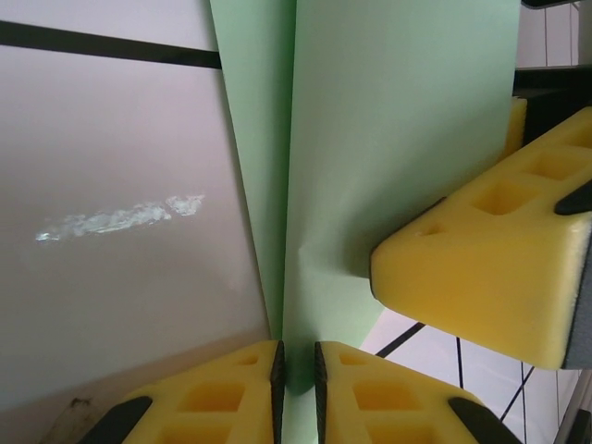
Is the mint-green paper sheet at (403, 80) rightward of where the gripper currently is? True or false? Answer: true
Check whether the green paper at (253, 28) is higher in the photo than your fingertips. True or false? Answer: true
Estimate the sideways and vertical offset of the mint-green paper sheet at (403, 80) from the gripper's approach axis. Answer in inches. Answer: 1.0 inches to the right; 2.5 inches up
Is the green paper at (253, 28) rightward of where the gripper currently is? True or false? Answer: false
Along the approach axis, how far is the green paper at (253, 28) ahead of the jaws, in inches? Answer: 1.3 inches
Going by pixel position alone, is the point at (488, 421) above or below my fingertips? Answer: below
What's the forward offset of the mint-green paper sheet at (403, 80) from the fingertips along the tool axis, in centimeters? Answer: 2.9 centimeters
